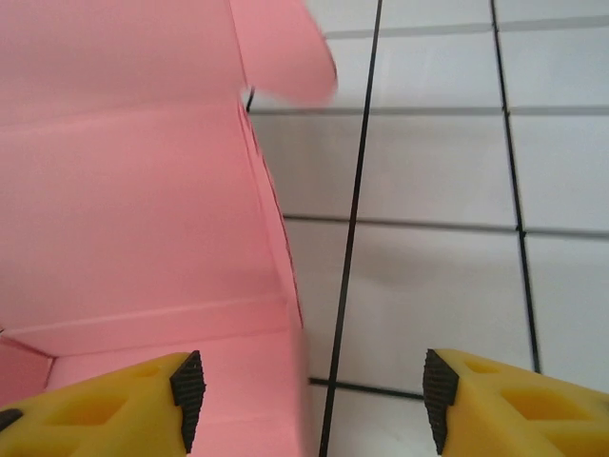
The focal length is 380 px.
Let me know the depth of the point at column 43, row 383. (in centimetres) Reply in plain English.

The point at column 43, row 383 has a depth from the camera of 21.7 cm.

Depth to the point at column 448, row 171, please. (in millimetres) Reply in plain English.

In camera coordinates, the point at column 448, row 171 has a depth of 251 mm.

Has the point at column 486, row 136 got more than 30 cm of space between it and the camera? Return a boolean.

false

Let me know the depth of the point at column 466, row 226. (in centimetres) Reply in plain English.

The estimated depth of the point at column 466, row 226 from the camera is 22.8 cm.

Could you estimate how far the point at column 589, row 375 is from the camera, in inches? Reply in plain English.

The distance from the camera to the point at column 589, row 375 is 7.0 in.

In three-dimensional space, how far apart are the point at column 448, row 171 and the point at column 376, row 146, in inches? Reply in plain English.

A straight line from the point at column 448, row 171 to the point at column 376, row 146 would be 2.1 in long.

